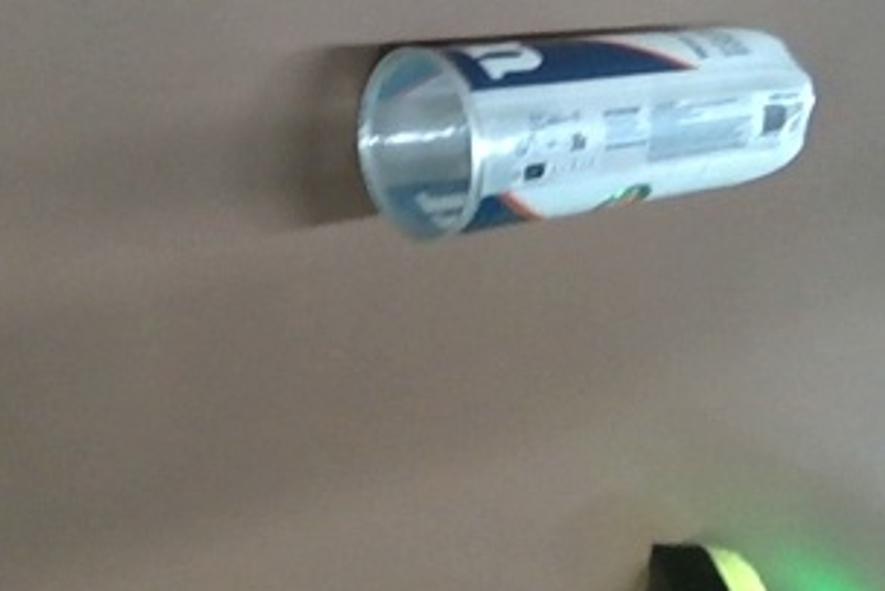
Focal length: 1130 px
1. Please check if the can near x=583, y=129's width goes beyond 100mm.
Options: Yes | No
No
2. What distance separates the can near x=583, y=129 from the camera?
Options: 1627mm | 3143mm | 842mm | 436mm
436mm
